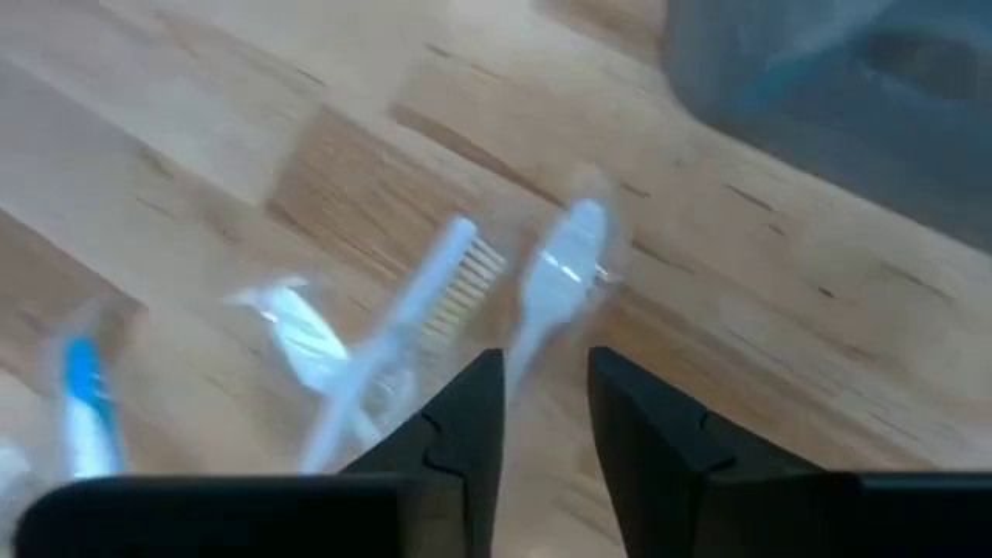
forward reach from the jaw tips to the white toothbrush at (x=551, y=287): 3.2 cm
